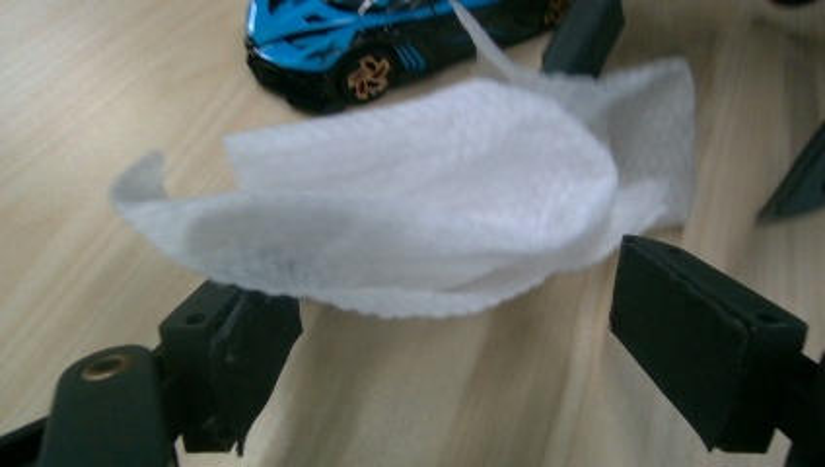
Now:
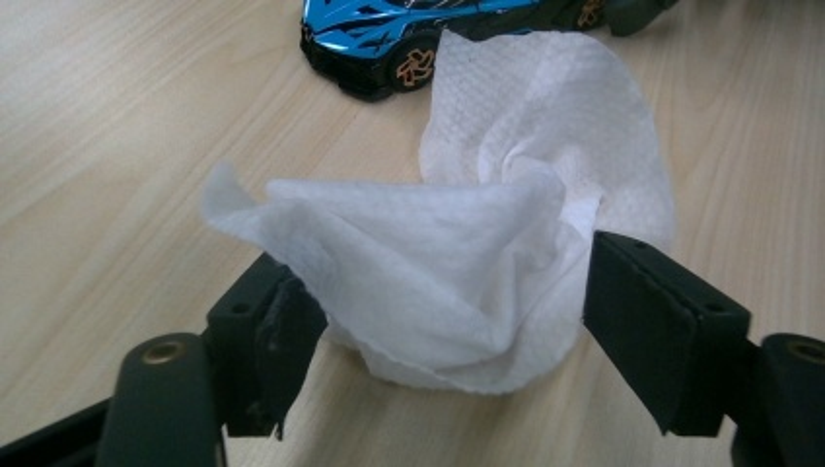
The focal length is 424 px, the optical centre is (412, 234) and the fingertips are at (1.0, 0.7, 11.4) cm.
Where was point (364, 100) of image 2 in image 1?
[315, 114]
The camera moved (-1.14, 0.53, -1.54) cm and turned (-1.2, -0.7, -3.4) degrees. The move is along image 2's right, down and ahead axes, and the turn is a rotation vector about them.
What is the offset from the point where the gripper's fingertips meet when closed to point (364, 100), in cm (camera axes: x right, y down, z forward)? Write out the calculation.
In image 1: (315, 114)
Lens distortion: small
With the camera's turn undone = (315, 114) rotated by (1.2, 0.7, 3.4) degrees = (327, 99)
Shift in x = 327 − 364 = -37 px
Pixels from centre = 327 − 412 = -85 px
Depth = (focal length × move right − pixels from centre × move ahead) / shift = (424 × (-1.14) − (-85) × (-1.54)) / (-37) = (-483.36 − 130.9) / (-37) = -614.26 / (-37) = 16.6 cm
Right of the camera = (x − centre x) × depth / focal length = (364 − 412) × 16.6 / 424 = -1.9 cm
Down from the camera = (y − centre y) × depth / focal length = (100 − 234) × 16.6 / 424 = -5.2 cm
Offset = (right, down, depth) − fingertips = (-1.9, -5.2, 16.6) − (1.0, 0.7, 11.4) = (-2.9, -5.9, 5.2) cm
Would the fingertips close on that exact spot? no
